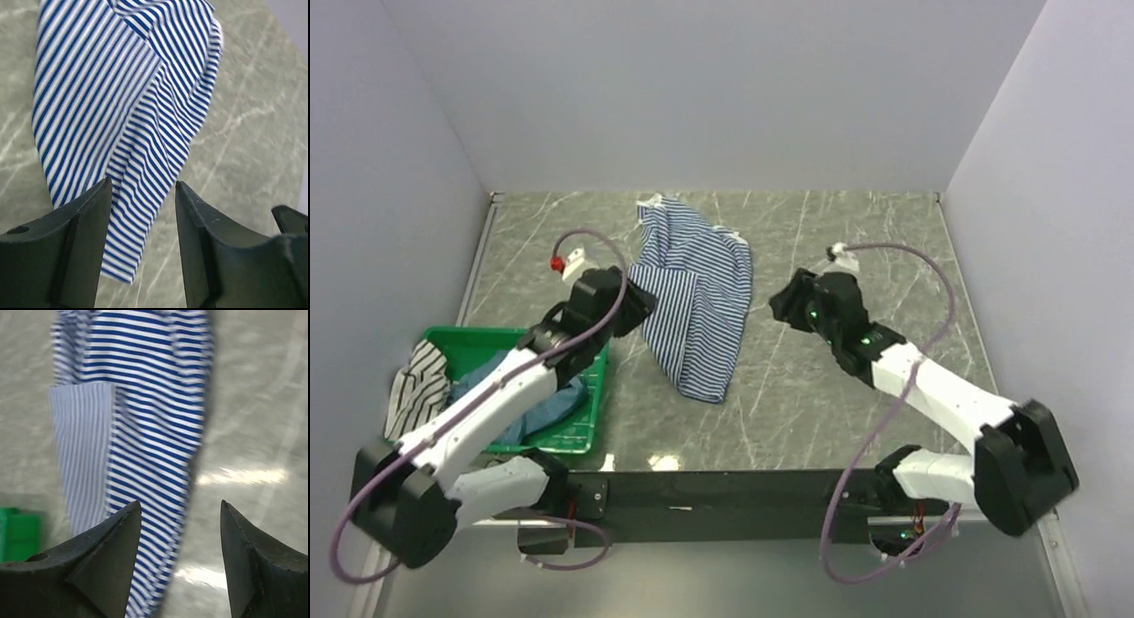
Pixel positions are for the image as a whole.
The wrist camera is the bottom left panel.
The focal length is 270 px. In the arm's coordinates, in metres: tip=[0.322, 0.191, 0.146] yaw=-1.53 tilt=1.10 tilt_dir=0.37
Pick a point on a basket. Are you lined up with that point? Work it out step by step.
Basket: at (10, 525)
Going straight down, the gripper lands at: (260, 510)
Error right in the image ≈ -0.347 m
Error up in the image ≈ -0.024 m
Image right, in the arm's axes = (cos(yaw), sin(yaw)) = (cos(-1.53), sin(-1.53)) = (0.041, -0.999)
Image up, in the arm's axes = (-sin(yaw), cos(yaw)) = (0.999, 0.041)
Move = error right * image right + error up * image up = -0.347 * (0.041, -0.999) + (-0.024) * (0.999, 0.041) = (-0.038, 0.346) m
Goal = tip + move = (0.322, 0.191) + (-0.038, 0.346) = (0.284, 0.537) m
Distance to move = sqrt((-0.038)^2 + 0.346^2) = 0.348 m
Lined up (within 0.02 m)? 0.348 >= 0.02, so no
